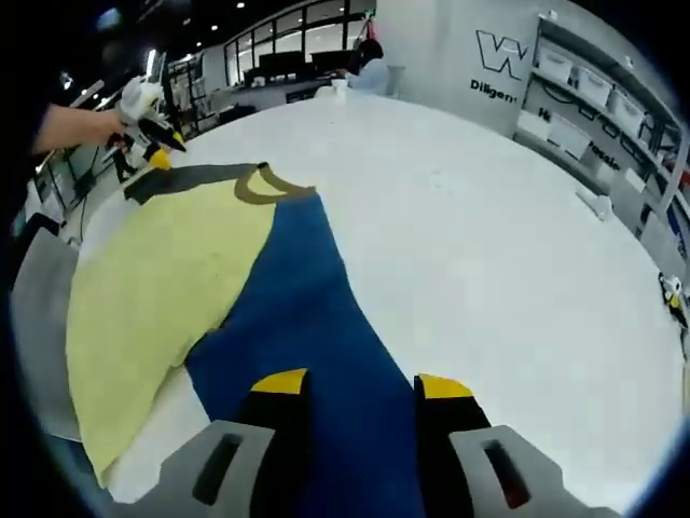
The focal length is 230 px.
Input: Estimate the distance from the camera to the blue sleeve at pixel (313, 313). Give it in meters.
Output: About 0.159 m
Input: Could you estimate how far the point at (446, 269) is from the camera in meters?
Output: About 0.194 m
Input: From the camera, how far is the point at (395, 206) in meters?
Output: About 0.249 m
